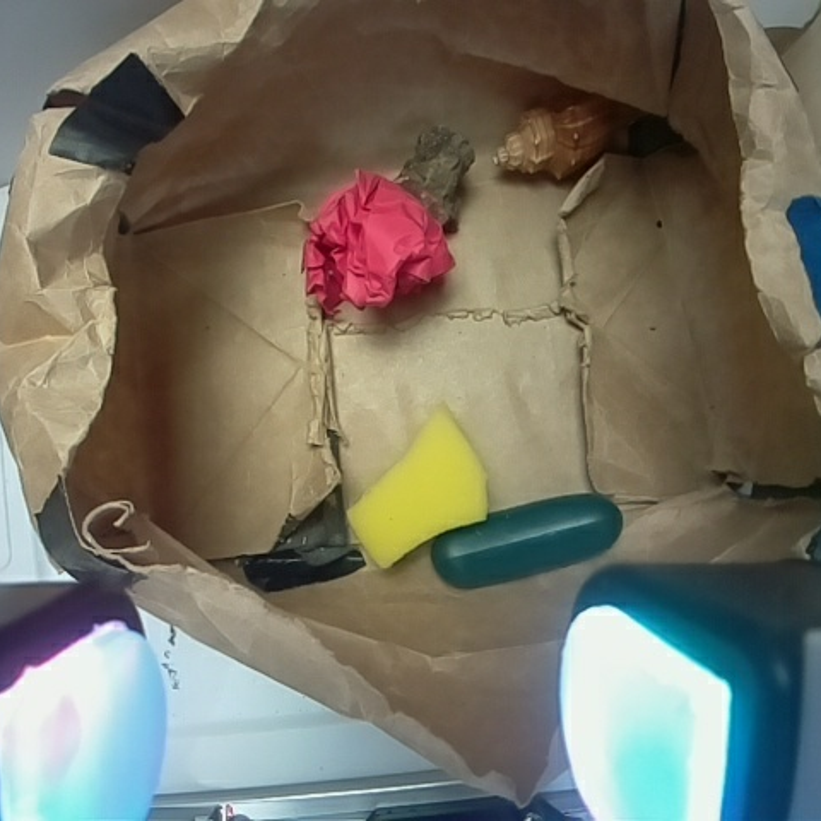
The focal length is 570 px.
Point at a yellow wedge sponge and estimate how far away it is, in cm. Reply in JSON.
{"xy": [418, 495], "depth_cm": 21.1}
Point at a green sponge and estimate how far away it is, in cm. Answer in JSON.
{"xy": [527, 537], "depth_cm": 21.3}
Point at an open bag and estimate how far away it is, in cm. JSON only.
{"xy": [57, 341], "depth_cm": 15.9}
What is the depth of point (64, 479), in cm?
12.7
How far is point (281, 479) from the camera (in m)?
0.24
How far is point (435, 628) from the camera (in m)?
0.21
